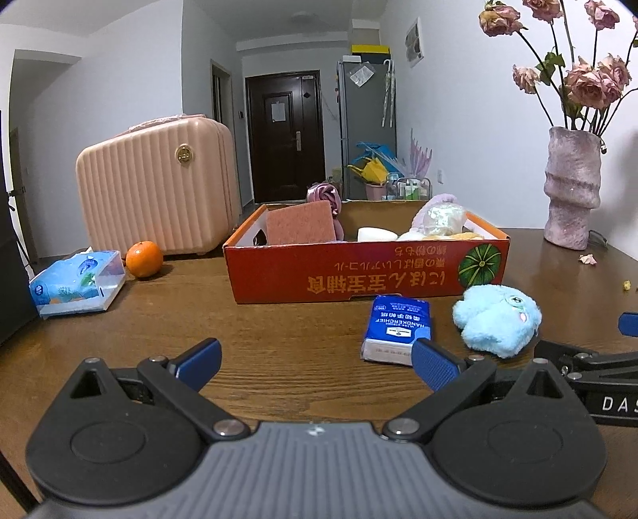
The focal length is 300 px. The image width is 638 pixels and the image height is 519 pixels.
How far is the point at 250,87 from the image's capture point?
4060 millimetres

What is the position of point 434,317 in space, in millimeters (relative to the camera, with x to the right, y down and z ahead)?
(121, 52, 289)

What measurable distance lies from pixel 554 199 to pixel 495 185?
0.735 metres

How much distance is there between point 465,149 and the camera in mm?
1343

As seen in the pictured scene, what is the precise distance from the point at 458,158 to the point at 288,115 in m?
3.558

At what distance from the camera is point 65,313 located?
306mm

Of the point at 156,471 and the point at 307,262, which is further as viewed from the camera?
the point at 307,262

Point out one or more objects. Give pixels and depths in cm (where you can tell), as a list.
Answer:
- pink case (156, 188): 43.3 cm
- tissue box (76, 284): 30.1 cm
- sponge (301, 227): 43.4 cm
- white block (373, 234)
- purple scrunchie (325, 196): 46.4 cm

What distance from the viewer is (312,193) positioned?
466 mm

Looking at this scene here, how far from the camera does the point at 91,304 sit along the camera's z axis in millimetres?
313

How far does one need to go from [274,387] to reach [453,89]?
1.742m

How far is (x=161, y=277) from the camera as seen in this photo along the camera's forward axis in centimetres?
42.3

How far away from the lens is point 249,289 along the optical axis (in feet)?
1.080

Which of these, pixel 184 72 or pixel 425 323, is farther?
pixel 184 72

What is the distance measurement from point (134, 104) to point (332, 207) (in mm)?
2872

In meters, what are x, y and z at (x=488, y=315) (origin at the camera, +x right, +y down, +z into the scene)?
(0.151, 0.042, 0.231)

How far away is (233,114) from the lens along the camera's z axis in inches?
145.44

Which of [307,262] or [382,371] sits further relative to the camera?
[307,262]
